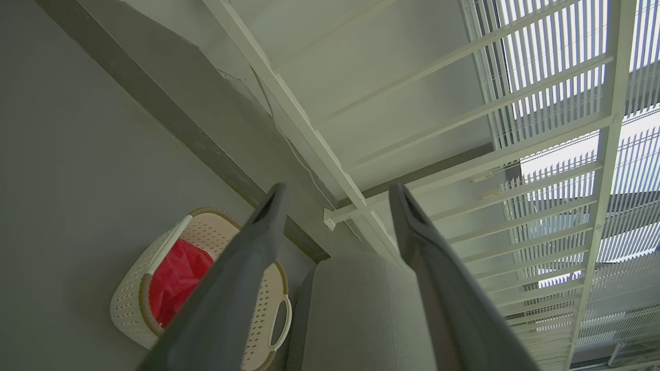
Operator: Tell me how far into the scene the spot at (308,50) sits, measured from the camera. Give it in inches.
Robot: Its depth is about 24.6 in.
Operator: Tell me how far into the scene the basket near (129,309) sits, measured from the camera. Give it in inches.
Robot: Its depth is about 13.3 in.
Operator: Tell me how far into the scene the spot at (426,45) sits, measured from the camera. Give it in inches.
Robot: Its depth is about 33.8 in.
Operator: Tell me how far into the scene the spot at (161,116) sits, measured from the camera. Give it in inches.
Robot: Its depth is about 23.5 in.
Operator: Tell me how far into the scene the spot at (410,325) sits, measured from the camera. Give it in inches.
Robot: Its depth is about 24.1 in.
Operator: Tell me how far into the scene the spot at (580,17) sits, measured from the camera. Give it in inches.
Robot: Its depth is about 25.5 in.
